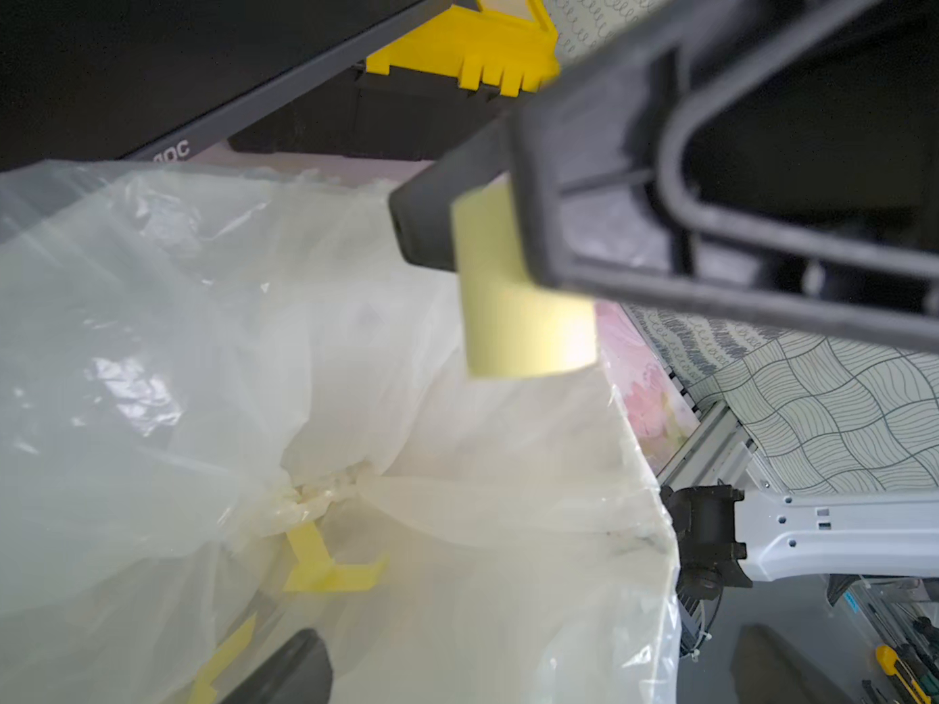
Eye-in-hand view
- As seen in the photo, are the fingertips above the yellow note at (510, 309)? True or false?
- False.
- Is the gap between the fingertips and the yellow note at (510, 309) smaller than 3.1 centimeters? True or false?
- False.
